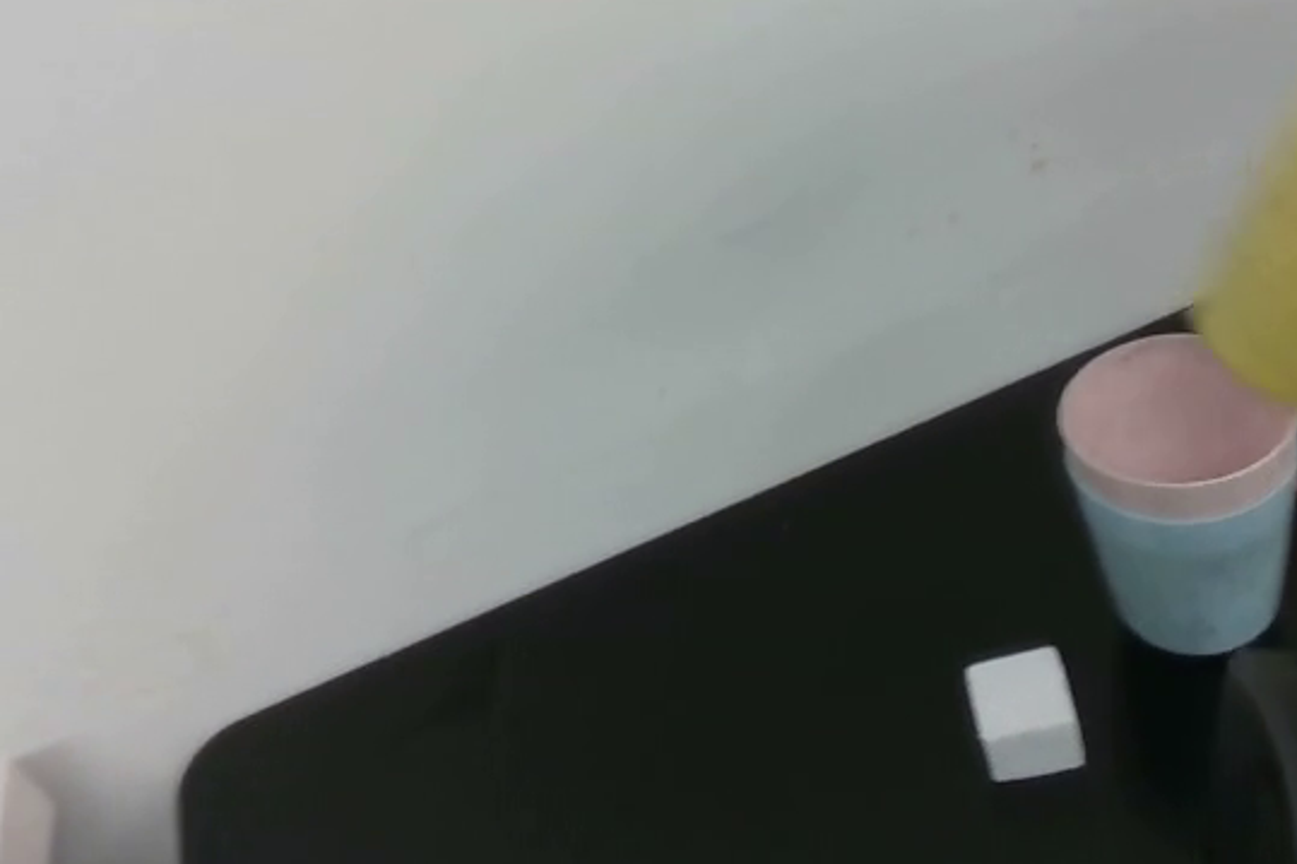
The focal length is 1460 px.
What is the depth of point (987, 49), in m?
0.618
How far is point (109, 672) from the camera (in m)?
0.640
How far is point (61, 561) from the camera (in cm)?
60.2
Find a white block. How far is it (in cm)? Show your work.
Position in the image: (1019, 694)
Edges: (1009, 655), (1039, 774)
Apparent size = √((1039 - 1009)² + (774 - 655)²) = 123 px
Actual size ≈ 4.4 cm
Depth = focal length · actual size / apparent size = 1460 · 4.4 / 123 = 52.2 cm
